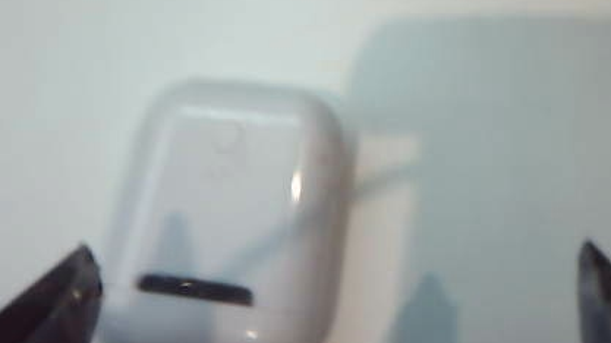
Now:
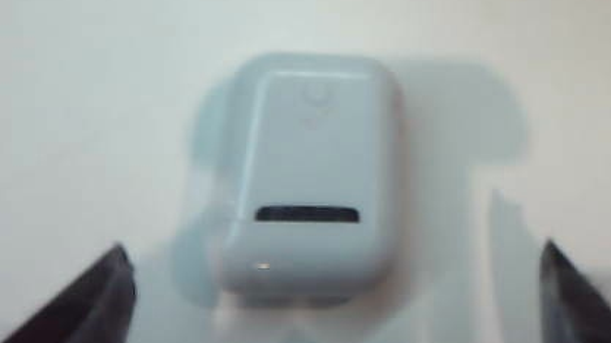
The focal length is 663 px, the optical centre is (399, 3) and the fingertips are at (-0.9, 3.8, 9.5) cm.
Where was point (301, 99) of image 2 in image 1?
[209, 147]
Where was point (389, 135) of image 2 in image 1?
[303, 198]
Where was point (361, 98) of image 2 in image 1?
[275, 149]
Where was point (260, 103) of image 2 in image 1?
[161, 150]
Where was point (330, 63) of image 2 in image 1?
[254, 99]
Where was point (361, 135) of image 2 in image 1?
[270, 196]
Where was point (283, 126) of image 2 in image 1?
[182, 177]
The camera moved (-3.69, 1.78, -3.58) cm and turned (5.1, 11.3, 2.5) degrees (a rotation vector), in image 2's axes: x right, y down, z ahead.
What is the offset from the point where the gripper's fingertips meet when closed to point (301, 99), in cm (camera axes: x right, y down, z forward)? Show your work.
Match in image 1: (209, 147)
Lens distortion: small
Corrected for the turn = (209, 147) rotated by (-5.1, -11.3, -2.5) degrees = (59, 237)
Parallax in x = 59 − 301 = -242 px
Pixels from centre = 59 − 399 = -340 px
Depth = (focal length × move right − pixels from centre × move ahead) ÷ parallax = (663 × (-3.69) − (-340) × (-3.58)) ÷ (-242) = (-2446.47 − 1217.2) ÷ (-242) = -3663.67 ÷ (-242) = 15.1 cm
Right of the camera = (x − centre x) × depth ÷ focal length = (301 − 399) × 15.1 ÷ 663 = -2.2 cm
Down from the camera = (y − centre y) × depth ÷ focal length = (99 − 3) × 15.1 ÷ 663 = 2.2 cm
Offset = (right, down, depth) − fingertips = (-2.2, 2.2, 15.1) − (-0.9, 3.8, 9.5) = (-1.3, -1.6, 5.6) cm
If I closed now, would that point be between the fingertips? no
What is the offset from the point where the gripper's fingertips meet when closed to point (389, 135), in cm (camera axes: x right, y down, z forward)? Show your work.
Match in image 1: (303, 198)
Lens distortion: small
Corrected for the turn = (303, 198) rotated by (-5.1, -11.3, -2.5) degrees = (169, 283)
Parallax in x = 169 − 389 = -220 px
Pixels from centre = 169 − 399 = -230 px
Depth = (focal length × move right − pixels from centre × move ahead) ÷ parallax = (663 × (-3.69) − (-230) × (-3.58)) ÷ (-220) = (-2446.47 − 823.4) ÷ (-220) = -3269.87 ÷ (-220) = 14.9 cm
Right of the camera = (x − centre x) × depth ÷ focal length = (389 − 399) × 14.9 ÷ 663 = -0.2 cm
Down from the camera = (y − centre y) × depth ÷ focal length = (135 − 3) × 14.9 ÷ 663 = 3.0 cm
Offset = (right, down, depth) − fingertips = (-0.2, 3.0, 14.9) − (-0.9, 3.8, 9.5) = (0.7, -0.8, 5.4) cm
If I closed now, would that point be between the fingertips? no
